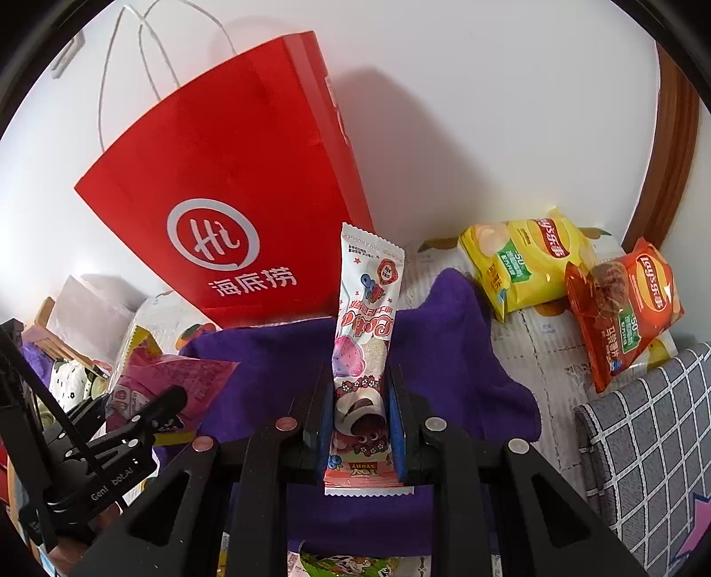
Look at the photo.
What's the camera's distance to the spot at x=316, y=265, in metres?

0.230m

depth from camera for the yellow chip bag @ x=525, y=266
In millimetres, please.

233mm

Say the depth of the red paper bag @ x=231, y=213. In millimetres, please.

174mm

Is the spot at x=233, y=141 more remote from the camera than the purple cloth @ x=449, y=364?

no

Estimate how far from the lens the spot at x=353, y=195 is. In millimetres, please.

215mm

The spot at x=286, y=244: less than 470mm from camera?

yes

